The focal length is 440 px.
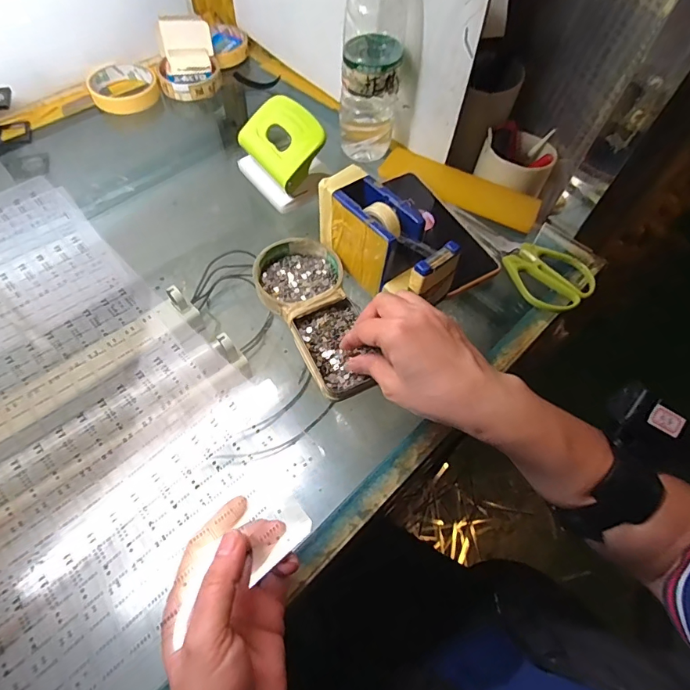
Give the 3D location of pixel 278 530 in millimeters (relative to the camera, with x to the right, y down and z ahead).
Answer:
(-41, 114, 269)

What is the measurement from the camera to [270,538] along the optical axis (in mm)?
266

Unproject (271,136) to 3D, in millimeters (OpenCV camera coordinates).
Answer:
(-80, -225, 475)

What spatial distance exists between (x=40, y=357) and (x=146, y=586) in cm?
23.0

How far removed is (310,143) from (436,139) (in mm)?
159

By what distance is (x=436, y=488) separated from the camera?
111.8 centimetres

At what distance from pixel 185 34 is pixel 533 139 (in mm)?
475

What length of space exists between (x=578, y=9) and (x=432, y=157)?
194mm

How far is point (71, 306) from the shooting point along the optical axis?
1.345 feet

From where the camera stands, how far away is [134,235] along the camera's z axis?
2.274 ft

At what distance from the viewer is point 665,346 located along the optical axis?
5.652 ft

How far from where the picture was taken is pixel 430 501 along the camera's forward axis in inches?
43.64

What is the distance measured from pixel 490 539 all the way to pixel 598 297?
112.0cm

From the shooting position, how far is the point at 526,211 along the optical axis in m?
0.51

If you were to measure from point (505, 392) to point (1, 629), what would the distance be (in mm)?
354

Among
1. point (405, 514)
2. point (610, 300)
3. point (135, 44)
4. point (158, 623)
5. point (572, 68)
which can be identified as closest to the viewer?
point (158, 623)

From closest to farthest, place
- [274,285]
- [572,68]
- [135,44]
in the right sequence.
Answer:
[274,285] < [572,68] < [135,44]

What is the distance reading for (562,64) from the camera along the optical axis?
492 mm

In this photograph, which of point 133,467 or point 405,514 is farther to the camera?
point 405,514

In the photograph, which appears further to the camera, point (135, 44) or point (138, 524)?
point (135, 44)

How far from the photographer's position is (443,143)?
514 millimetres

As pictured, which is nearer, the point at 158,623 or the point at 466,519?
the point at 158,623

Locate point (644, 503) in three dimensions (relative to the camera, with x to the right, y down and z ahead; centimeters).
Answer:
(20.1, 10.7, 29.7)
